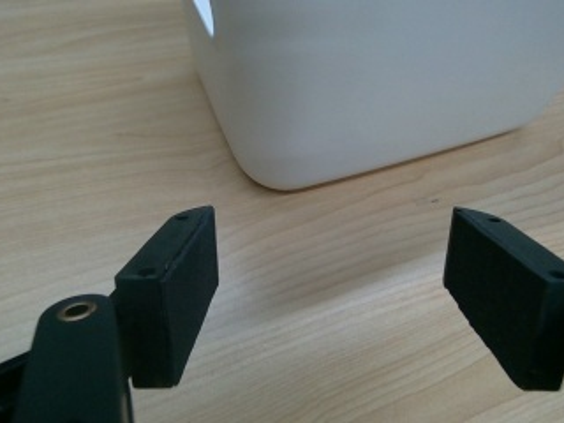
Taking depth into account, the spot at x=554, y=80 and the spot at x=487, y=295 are 0.229 m apart.
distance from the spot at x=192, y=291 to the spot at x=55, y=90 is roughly 0.271 m
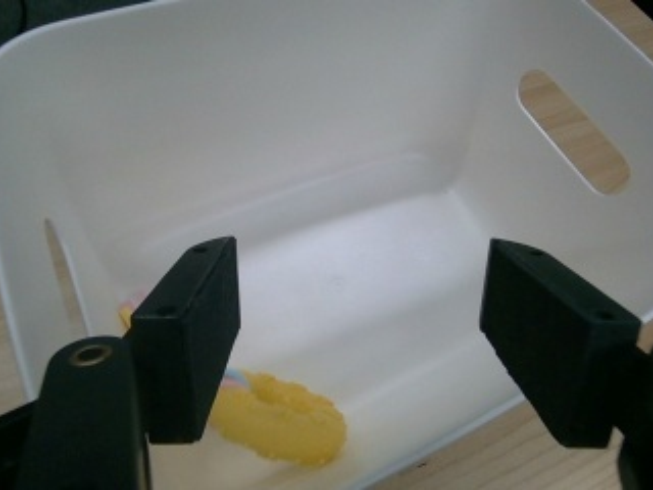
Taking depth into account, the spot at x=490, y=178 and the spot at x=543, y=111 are 0.140 m apart.
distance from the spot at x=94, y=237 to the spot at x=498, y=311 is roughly 0.208 m
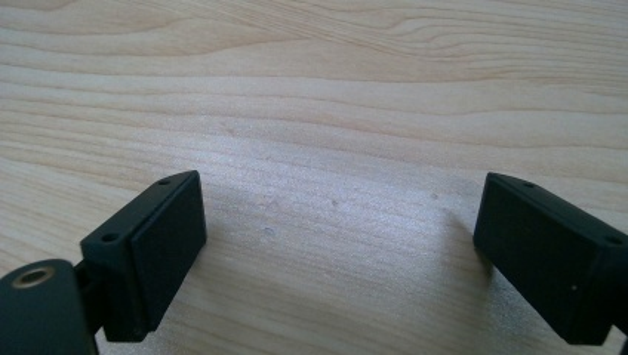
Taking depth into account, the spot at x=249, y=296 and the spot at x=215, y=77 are 0.084 m apart.
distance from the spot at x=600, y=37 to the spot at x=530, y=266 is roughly 0.129 m
